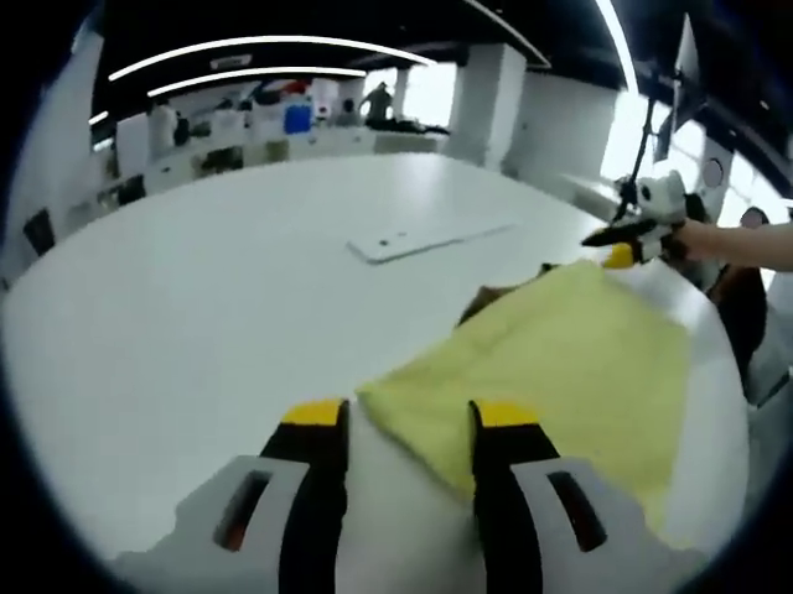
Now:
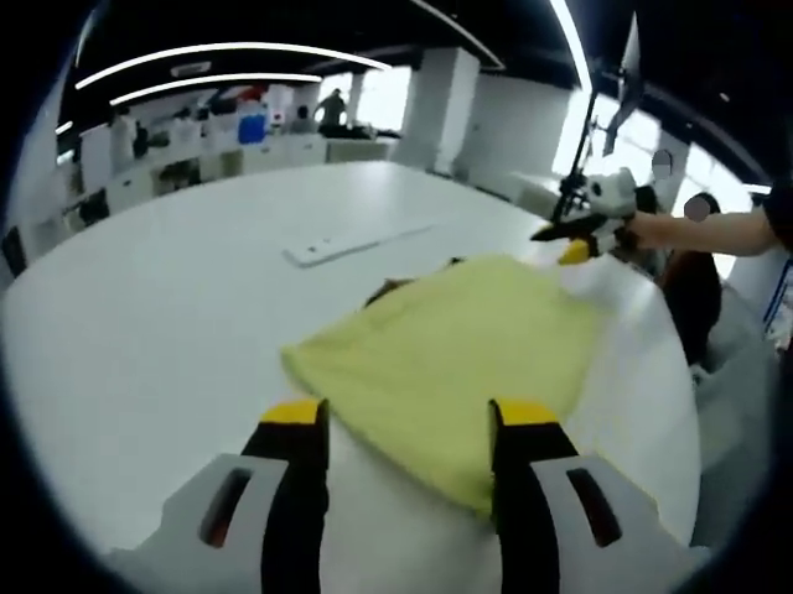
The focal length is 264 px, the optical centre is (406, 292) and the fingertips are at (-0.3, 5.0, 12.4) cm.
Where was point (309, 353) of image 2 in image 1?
[393, 391]
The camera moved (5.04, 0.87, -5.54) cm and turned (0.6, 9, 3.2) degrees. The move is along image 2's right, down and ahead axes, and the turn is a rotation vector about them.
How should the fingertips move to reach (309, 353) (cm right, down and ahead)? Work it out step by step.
Same point in image 1: (393, 391)
Lens distortion: too large to triangulate
Depth by eye ~ 19.4 cm
Right of the camera ~ -7.7 cm
Down from the camera ~ 4.8 cm
Offset = (right, down, depth) - fingertips = (-7.7, 4.8, 19.4) - (-0.3, 5.0, 12.4) = (-7.4, -0.2, 7.0) cm
Between the fingers? no
